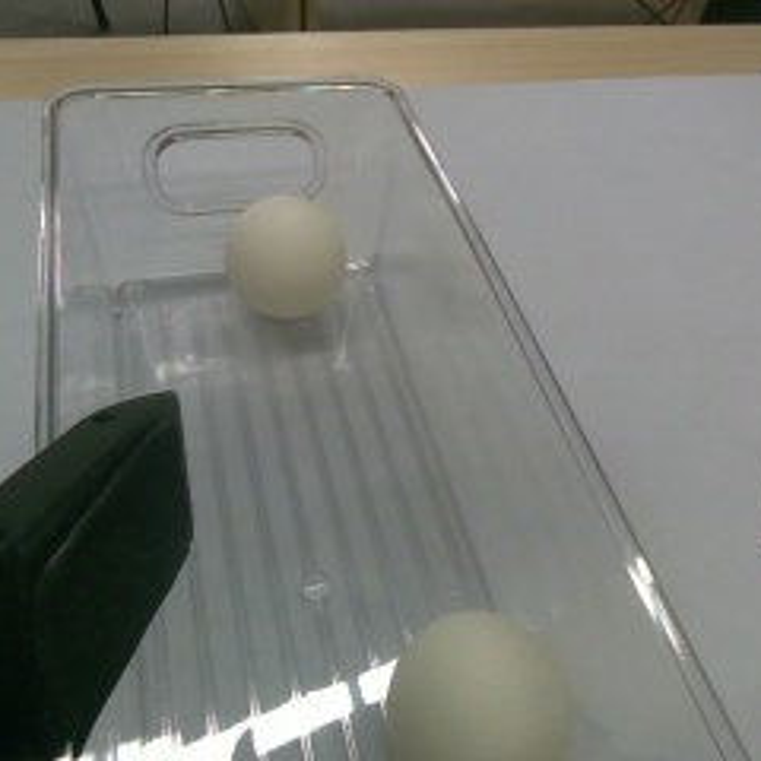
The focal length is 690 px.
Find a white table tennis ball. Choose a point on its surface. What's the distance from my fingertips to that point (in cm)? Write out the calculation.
Where the fingertips would meet: at (471, 426), depth ~ 11.4 cm
White table tennis ball: at (283, 242), depth ~ 21.9 cm
Ahead = object depth - fingertip depth = 21.9 - 11.4 = 10.5 cm
Right of the fingertips ~ -5.1 cm
Down from the fingertips ~ -5.1 cm
Total distance = sqrt(ahead**2 + right**2 + down**2) = sqrt(10.5**2 + (-5.1)**2 + (-5.1)**2) = 12.7 cm
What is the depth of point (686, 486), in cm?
22.3
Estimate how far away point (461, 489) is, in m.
0.21
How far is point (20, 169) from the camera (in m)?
0.27
